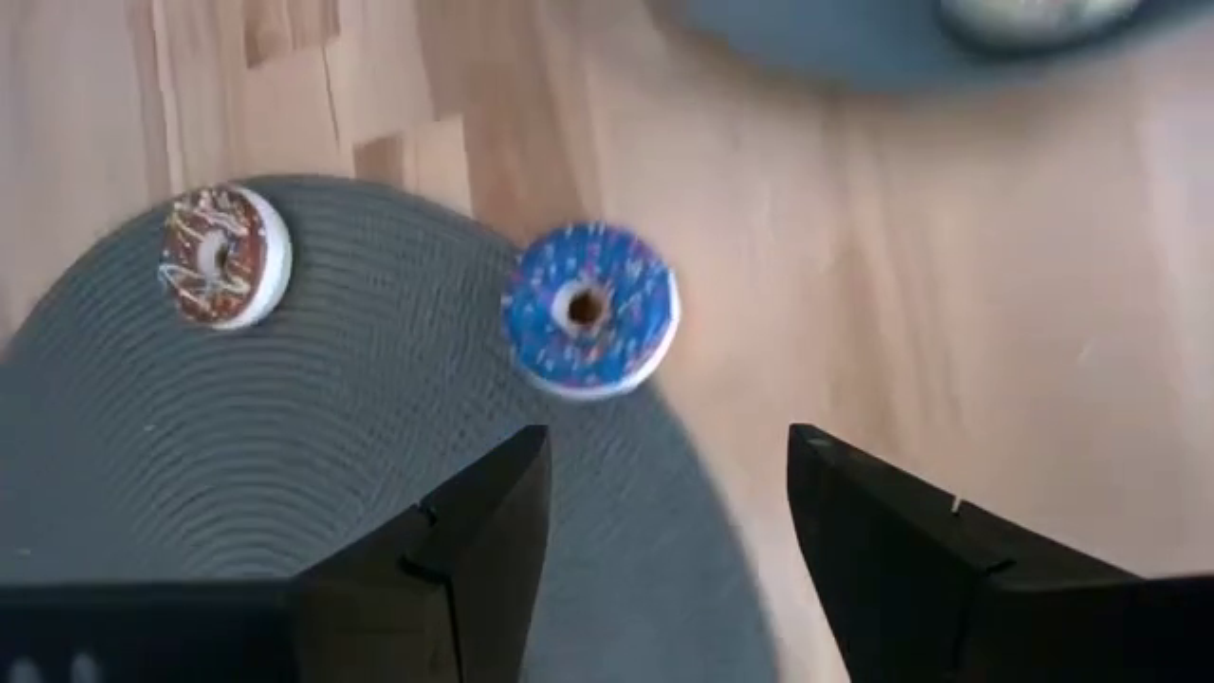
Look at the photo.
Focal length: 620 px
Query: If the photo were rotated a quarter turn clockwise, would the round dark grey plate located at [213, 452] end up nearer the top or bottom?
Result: top
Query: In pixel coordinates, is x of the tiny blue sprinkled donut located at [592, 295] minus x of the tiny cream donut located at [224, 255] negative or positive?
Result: positive
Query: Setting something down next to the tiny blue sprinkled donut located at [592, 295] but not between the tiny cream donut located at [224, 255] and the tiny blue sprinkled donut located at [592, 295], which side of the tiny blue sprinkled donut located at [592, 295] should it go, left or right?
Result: right
